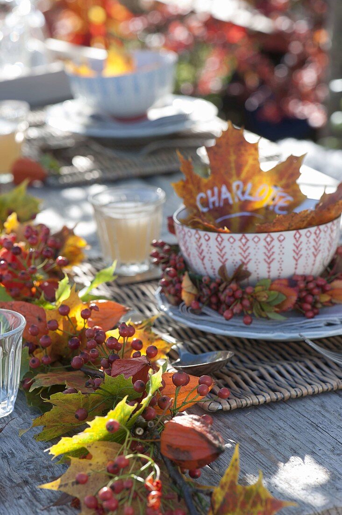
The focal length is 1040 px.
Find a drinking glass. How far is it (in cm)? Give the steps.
Position in the image: (128, 225)
Endpoints: (126, 274), (130, 186)
Size in pixels = √((130 - 126)² + (274 - 186)²) = 88 px
Actual size ≈ 9.5 cm
Depth = focal length × actual size / size in pixels = 1040 × 9.5 / 88 = 112.3 cm
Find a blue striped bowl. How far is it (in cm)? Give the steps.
Position in the image: (129, 86)
Endpoints: (75, 97), (174, 71)
Size in pixels = √((174 - 75)² + (97 - 71)²) = 102 px
Actual size ≈ 14.1 cm
Depth = focal length × actual size / size in pixels = 1040 × 14.1 / 102 = 143.8 cm
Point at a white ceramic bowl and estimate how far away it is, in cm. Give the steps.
Position in the image: (258, 250)
Endpoints: (181, 248), (335, 250)
Size in pixels = √((335 - 181)² + (250 - 248)²) = 154 px
Actual size ≈ 14.0 cm
Depth = focal length × actual size / size in pixels = 1040 × 14.0 / 154 = 94.5 cm
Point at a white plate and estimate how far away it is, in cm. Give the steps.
Position in the image: (138, 128)
Endpoints: (46, 121), (216, 114)
Size in pixels = √((216 - 46)² + (121 - 114)²) = 170 px
Actual size ≈ 23.9 cm
Depth = focal length × actual size / size in pixels = 1040 × 23.9 / 170 = 146.2 cm
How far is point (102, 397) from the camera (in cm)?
82.2
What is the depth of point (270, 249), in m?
0.930
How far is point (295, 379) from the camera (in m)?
0.903
